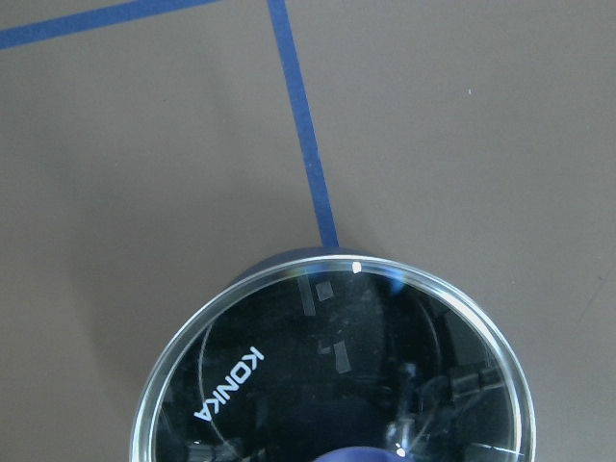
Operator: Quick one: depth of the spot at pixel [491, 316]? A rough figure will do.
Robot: ~287 millimetres.
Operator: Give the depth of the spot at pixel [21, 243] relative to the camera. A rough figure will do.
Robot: ~262 millimetres.
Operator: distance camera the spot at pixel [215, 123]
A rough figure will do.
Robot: ~262 millimetres.
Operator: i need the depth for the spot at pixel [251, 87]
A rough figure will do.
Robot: ~261 millimetres.
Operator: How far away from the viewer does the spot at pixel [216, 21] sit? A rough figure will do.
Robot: ~256 millimetres.
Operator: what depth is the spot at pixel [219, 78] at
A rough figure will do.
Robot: ~260 millimetres.
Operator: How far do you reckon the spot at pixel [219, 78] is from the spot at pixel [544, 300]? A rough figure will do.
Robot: ~245 millimetres.
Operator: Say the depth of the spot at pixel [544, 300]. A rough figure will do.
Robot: ~288 millimetres.
